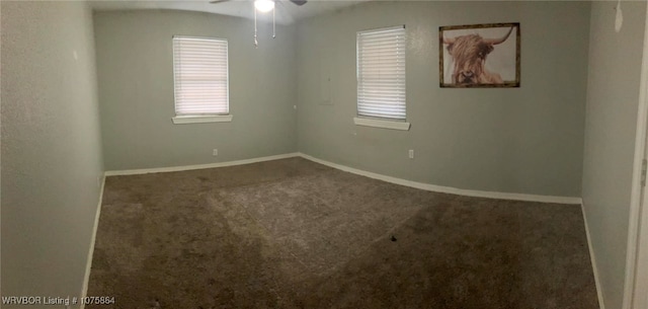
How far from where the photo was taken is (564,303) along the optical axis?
250cm

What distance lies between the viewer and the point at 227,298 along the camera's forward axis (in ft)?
8.38

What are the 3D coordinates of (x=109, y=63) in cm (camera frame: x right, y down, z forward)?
(-285, -121, 566)

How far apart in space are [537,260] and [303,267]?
1.67 meters

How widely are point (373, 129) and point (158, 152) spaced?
3.08 meters

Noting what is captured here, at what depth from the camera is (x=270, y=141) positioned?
7027 millimetres

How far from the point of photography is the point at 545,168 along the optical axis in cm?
439

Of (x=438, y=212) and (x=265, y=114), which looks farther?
(x=265, y=114)

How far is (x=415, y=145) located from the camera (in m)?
5.17

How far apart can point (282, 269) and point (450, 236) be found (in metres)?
1.44

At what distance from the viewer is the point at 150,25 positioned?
581cm

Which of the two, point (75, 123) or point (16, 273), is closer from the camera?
point (16, 273)

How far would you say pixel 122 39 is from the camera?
5676 mm

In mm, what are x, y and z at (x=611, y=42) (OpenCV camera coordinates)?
(1792, -702, 2654)

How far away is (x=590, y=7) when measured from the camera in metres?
3.95

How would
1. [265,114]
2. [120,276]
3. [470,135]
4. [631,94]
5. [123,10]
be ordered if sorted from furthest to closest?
[265,114]
[123,10]
[470,135]
[120,276]
[631,94]

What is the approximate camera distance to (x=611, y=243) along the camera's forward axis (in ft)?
7.43

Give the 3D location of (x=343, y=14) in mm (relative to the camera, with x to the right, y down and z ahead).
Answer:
(273, -1932, 5879)

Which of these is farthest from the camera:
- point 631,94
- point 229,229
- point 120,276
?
point 229,229

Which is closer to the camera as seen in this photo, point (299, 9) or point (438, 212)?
point (438, 212)

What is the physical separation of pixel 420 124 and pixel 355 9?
182 centimetres

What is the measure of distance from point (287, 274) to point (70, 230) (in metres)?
1.32

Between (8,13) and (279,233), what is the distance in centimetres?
263
